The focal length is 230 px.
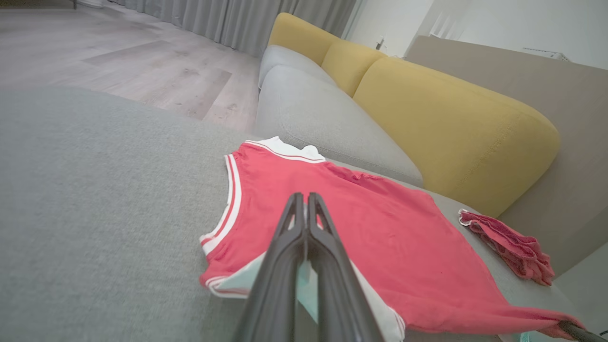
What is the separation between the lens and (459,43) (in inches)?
49.83

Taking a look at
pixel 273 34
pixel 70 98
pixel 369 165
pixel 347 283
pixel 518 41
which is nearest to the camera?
pixel 347 283

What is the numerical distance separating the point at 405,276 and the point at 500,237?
283 mm

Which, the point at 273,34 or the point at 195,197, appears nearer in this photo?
the point at 195,197

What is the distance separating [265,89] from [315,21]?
2.686m

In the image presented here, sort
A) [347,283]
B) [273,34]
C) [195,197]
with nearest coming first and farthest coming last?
[347,283] → [195,197] → [273,34]

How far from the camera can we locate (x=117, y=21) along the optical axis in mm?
2117

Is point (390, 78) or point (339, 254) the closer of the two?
point (339, 254)

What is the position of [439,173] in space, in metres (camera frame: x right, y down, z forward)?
(0.471, -0.026, 0.797)

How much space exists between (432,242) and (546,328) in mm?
161

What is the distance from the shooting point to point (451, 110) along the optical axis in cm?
82.7

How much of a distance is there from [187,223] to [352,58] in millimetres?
1959

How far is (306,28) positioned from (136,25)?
1723mm

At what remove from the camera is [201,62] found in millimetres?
2055

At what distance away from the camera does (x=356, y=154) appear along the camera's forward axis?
0.690 m

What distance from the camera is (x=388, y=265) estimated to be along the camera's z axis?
0.279 metres

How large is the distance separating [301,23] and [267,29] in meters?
0.930

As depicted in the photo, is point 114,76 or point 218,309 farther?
point 114,76

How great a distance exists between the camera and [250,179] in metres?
0.306

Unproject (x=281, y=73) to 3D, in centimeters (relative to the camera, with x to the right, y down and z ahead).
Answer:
(-11.8, -58.3, 124.5)

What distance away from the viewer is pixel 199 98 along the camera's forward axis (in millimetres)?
1406

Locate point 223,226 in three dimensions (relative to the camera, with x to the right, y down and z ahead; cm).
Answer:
(-8.0, 4.5, 23.1)

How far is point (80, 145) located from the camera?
0.250 m
